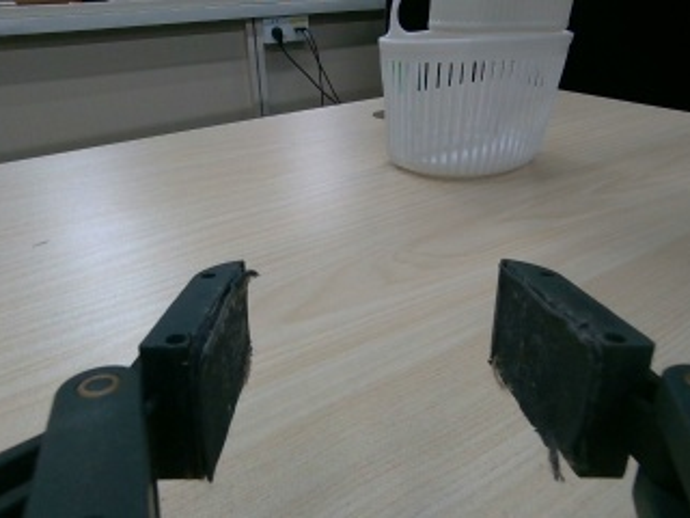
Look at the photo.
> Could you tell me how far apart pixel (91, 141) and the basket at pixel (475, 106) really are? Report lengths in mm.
1476 mm
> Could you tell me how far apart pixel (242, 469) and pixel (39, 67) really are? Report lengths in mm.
1559 mm
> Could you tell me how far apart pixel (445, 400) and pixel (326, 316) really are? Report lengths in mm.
67 mm
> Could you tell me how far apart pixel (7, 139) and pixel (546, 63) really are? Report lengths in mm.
1532 mm
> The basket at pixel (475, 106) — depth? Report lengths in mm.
321 mm
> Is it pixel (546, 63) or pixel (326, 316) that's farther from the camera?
Pixel (546, 63)
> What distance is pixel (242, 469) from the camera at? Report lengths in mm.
147 mm
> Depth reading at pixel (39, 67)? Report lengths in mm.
1309 mm
